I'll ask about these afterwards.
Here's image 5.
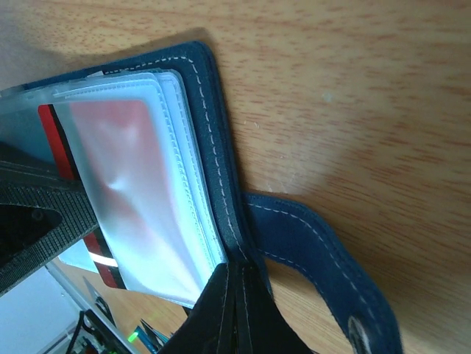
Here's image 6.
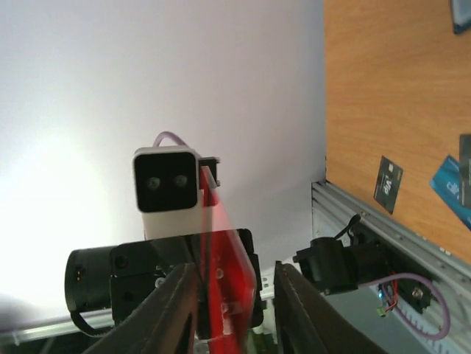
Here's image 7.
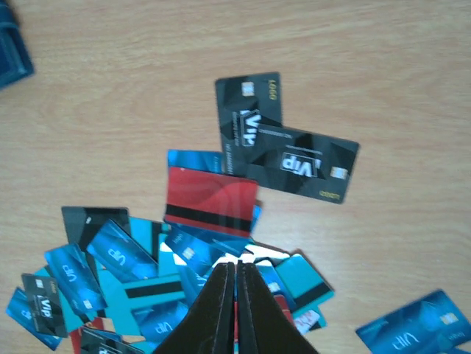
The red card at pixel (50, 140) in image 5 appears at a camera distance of 11.3 cm.
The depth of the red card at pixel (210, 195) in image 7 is 26.9 cm.
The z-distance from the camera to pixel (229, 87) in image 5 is 6.6 cm.
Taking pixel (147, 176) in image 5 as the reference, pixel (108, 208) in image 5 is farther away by 2.4 cm.
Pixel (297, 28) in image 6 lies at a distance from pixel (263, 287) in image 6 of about 56.8 cm.
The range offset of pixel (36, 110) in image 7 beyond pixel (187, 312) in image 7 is 23.6 cm.
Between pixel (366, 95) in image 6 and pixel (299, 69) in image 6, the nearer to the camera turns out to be pixel (366, 95) in image 6.
